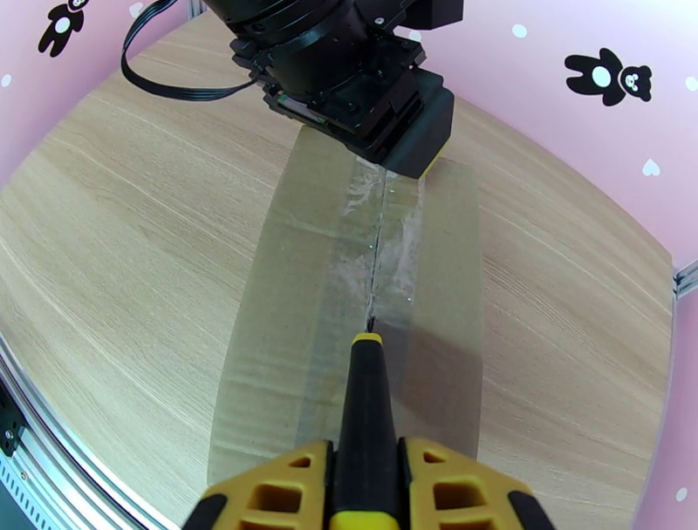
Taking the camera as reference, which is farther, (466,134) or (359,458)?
(466,134)

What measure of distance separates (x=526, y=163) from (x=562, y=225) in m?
0.11

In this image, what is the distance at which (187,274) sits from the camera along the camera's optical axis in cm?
35.2

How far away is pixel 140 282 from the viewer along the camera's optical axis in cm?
33.8

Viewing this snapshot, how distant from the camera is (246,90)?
47.4 centimetres

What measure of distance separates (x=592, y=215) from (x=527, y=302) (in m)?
0.23

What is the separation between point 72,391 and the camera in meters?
0.28

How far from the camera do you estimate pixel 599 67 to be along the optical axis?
37.0 centimetres

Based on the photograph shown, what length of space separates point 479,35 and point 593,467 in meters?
0.62

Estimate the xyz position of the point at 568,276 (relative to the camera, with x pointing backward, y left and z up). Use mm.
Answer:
(-434, -279, -3)

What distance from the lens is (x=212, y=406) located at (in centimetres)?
30.6

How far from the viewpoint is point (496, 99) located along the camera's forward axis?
1.699ft

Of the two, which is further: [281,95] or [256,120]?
[256,120]

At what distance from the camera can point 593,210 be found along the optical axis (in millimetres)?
500

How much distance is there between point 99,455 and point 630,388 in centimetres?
65.8

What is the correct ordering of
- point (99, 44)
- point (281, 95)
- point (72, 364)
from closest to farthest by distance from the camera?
point (281, 95) < point (72, 364) < point (99, 44)

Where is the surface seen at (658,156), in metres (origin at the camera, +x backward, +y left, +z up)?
(-0.406, -0.480, 0.191)

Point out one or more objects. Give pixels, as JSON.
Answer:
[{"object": "express box", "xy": [287, 288]}]
